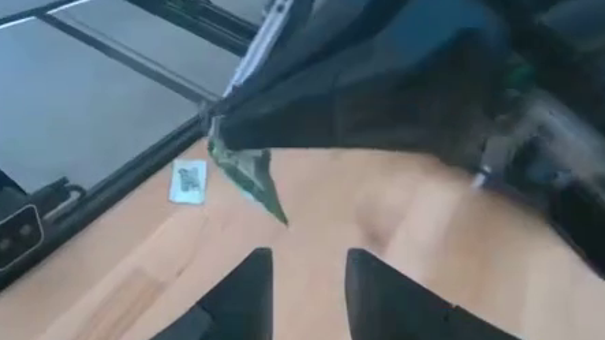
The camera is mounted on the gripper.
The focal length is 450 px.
By my estimate, the pale green packet at pixel (245,165) is 14.3 cm from the camera.
The end effector points straight at the pale green packet at pixel (245,165) after shifting 1.7 cm left and 1.8 cm up.
